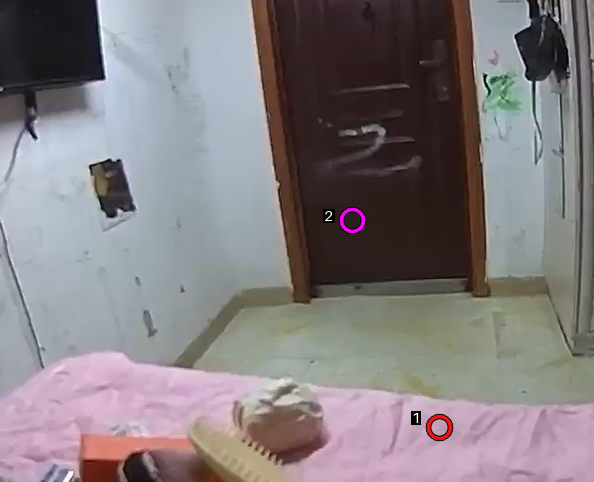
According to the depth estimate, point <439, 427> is 0.32 m from the camera.
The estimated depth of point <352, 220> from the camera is 2.56 m.
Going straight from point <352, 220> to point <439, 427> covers 2.25 m.
